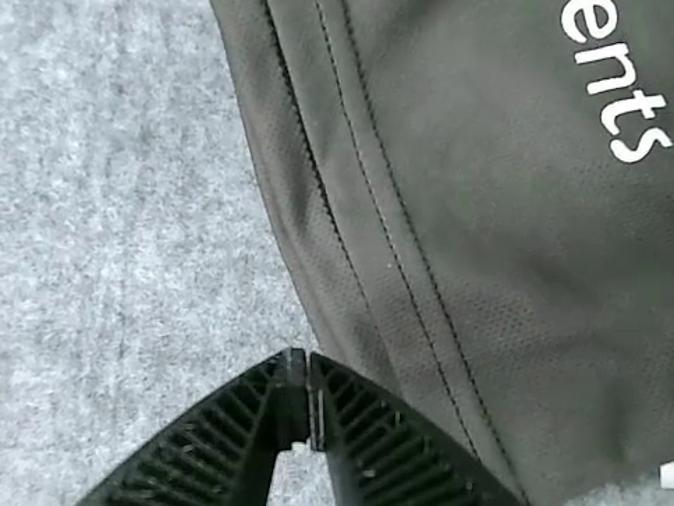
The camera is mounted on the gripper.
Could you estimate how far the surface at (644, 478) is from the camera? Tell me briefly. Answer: The depth of the surface at (644, 478) is 15.4cm.
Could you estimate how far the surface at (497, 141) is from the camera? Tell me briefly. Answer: The depth of the surface at (497, 141) is 15.6cm.
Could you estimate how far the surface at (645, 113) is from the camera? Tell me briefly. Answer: The depth of the surface at (645, 113) is 15.1cm.
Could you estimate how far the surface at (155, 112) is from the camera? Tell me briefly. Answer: The depth of the surface at (155, 112) is 16.5cm.
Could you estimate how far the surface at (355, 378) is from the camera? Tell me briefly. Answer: The depth of the surface at (355, 378) is 11.7cm.
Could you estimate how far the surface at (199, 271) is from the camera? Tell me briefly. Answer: The depth of the surface at (199, 271) is 16.5cm.
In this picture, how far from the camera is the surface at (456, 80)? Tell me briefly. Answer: The z-distance from the camera to the surface at (456, 80) is 15.6cm.
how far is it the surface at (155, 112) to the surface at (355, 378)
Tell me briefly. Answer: A string stretched from the surface at (155, 112) to the surface at (355, 378) would measure 9.2cm.
